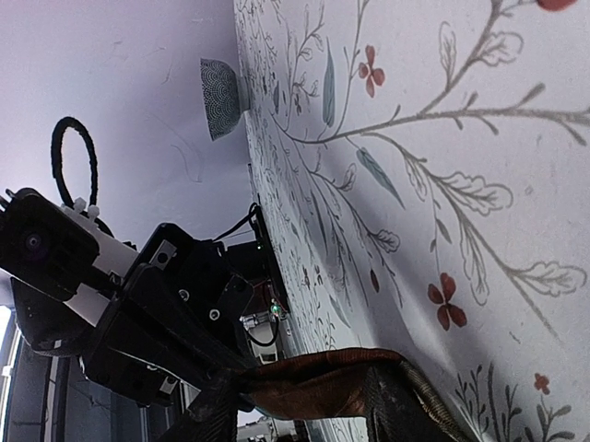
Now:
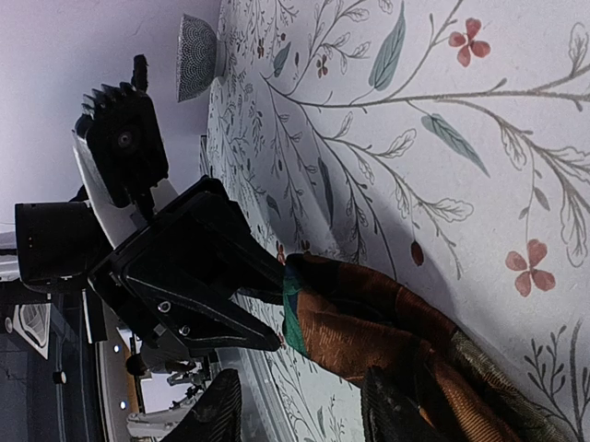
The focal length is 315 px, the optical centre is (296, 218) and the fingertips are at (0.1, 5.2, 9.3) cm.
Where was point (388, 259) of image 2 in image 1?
[360, 284]
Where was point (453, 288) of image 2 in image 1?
[400, 315]
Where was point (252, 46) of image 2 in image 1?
[260, 83]
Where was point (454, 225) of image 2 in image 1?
[391, 255]
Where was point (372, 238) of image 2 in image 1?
[349, 265]
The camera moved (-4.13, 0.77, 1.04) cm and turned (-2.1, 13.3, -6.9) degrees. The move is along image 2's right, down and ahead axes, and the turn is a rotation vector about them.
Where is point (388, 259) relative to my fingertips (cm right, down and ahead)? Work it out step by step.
In image 1: (360, 284)
Lens distortion: small
Corrected for the turn = (360, 284) rotated by (2.1, -13.3, 6.9) degrees = (279, 274)
Disparity in x = 279 − 388 = -109 px
Pixels from centre = 279 − 296 = -17 px
Depth = (focal length × move right − pixels from centre × move ahead) ÷ disparity = (315 × (-4.13) − (-17) × 1.04) ÷ (-109) = (-1300.95 − (-17.68)) ÷ (-109) = -1283.27 ÷ (-109) = 11.8 cm
Right of the camera = (x − centre x) × depth ÷ focal length = (388 − 296) × 11.8 ÷ 315 = 3.4 cm
Down from the camera = (y − centre y) × depth ÷ focal length = (259 − 218) × 11.8 ÷ 315 = 1.5 cm
From the fingertips = (right, down, depth) − fingertips = (3.4, 1.5, 11.8) − (0.1, 5.2, 9.3) = (3.3, -3.7, 2.5) cm
Would the fingertips close on that exact spot? no
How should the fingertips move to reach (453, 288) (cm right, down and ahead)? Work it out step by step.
In image 1: (400, 315)
Lens distortion: large, but it has little effect on this depth
Corrected for the turn = (400, 315) rotated by (2.1, -13.3, 6.9) degrees = (312, 305)
Disparity in x = 312 − 453 = -141 px
Pixels from centre = 312 − 296 = 16 px
Depth = (focal length × move right − pixels from centre × move ahead) ÷ disparity = (315 × (-4.13) − 16 × 1.04) ÷ (-141) = (-1300.95 − 16.64) ÷ (-141) = -1317.59 ÷ (-141) = 9.3 cm
Right of the camera ≈ 5.2 cm
Down from the camera ≈ 2.3 cm
From the fingertips = (right, down, depth) − fingertips = (5.2, 2.3, 9.3) − (0.1, 5.2, 9.3) = (5.1, -2.9, 0.0) cm
Would the fingertips close on that exact spot? no
